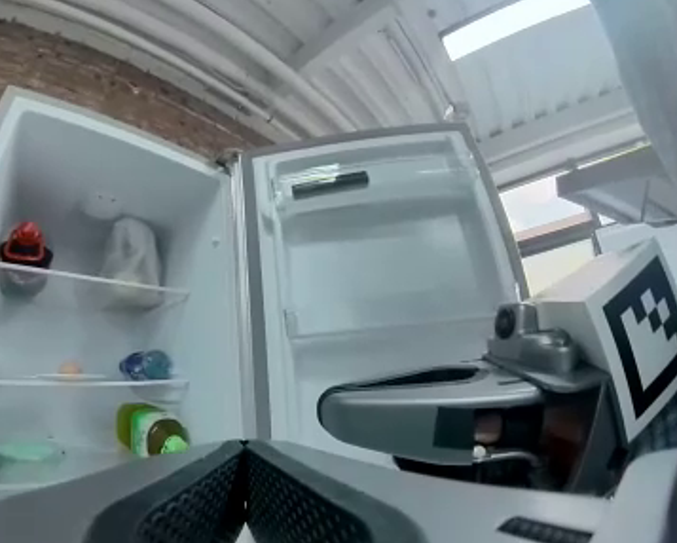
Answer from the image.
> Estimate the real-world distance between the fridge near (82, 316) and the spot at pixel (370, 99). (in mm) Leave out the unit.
2390
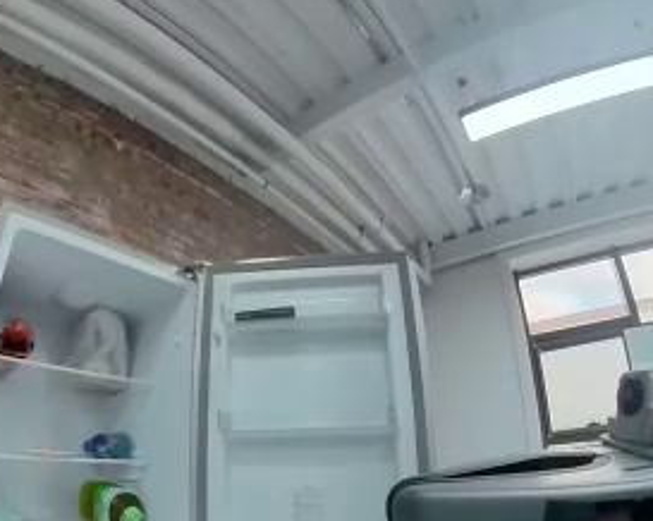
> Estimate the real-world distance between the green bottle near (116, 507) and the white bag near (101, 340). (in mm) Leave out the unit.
438
